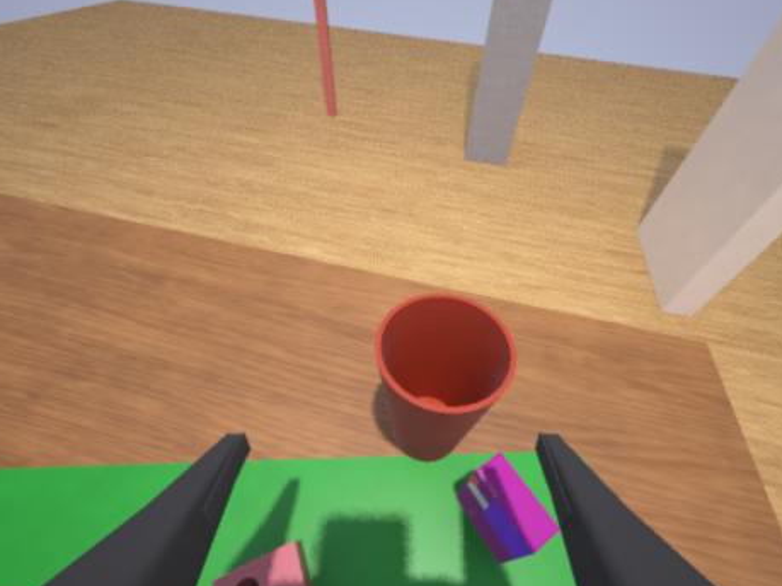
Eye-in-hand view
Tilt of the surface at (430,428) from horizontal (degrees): 84°
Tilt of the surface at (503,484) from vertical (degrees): 90°
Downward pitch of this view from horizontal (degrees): 47°
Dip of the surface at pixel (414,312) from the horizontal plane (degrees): 83°
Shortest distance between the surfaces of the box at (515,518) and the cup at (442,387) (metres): 0.019 m
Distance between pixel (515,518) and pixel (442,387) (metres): 0.108 m
